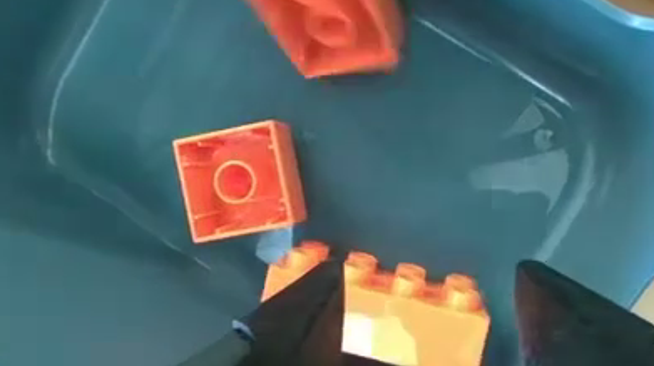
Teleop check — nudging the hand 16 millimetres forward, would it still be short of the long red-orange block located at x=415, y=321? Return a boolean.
True
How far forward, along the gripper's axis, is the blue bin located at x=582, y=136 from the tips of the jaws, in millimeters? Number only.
74
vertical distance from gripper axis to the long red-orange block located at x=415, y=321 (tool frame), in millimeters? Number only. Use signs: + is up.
-30
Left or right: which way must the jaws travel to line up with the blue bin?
right
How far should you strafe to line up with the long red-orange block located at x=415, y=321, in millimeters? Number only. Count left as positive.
3
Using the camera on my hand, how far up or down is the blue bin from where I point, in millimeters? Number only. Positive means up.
13
